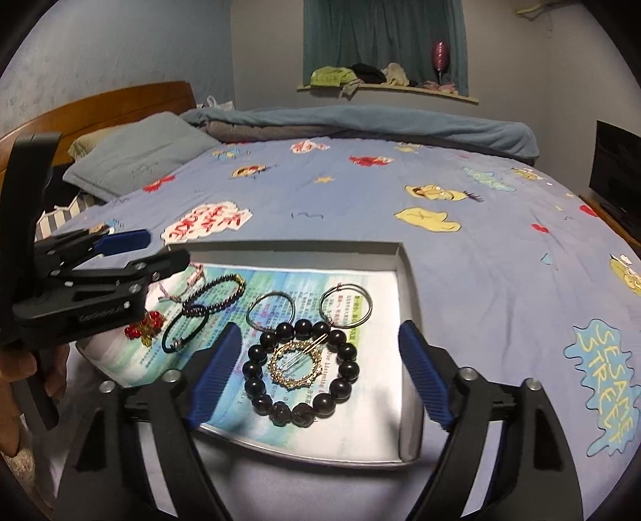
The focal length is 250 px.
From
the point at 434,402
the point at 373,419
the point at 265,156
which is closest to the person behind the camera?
the point at 434,402

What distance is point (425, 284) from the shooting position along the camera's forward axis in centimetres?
22.5

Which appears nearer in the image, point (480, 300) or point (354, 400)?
point (354, 400)

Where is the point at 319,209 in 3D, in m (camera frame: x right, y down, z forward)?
(0.004, -0.084, 0.388)

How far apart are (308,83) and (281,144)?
1419 mm

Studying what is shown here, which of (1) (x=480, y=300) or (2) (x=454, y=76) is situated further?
(2) (x=454, y=76)

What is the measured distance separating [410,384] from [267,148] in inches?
36.74

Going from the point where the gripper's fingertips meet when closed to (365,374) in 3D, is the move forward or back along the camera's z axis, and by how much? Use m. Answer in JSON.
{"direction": "forward", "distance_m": 0.026}

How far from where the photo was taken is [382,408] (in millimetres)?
132

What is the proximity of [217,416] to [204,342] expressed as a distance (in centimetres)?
7.4

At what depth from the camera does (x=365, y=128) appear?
3.073ft

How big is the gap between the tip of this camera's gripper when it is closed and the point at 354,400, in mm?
58

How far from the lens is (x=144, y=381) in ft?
0.505

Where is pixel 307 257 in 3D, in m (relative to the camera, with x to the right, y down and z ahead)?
(-0.010, -0.006, 0.254)

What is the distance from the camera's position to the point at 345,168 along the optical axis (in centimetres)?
59.0

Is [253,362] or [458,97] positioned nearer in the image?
[253,362]

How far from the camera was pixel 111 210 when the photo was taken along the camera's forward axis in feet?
1.625

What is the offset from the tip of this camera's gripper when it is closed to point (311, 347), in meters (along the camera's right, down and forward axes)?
(-0.006, 0.028, 0.050)

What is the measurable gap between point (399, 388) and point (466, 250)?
0.667 feet

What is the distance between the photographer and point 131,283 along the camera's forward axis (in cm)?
10.7

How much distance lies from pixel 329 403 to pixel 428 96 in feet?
7.580

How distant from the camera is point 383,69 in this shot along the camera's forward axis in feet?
5.886

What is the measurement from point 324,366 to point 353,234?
0.190 m

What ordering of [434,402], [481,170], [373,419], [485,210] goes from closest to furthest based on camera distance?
[434,402] → [373,419] → [485,210] → [481,170]

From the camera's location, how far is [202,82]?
4.733 ft

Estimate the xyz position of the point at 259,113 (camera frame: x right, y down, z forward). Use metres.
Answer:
(-0.292, -0.745, 1.048)

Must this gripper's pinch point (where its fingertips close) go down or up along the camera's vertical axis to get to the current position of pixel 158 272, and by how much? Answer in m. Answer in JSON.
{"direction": "up", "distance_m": 0.030}
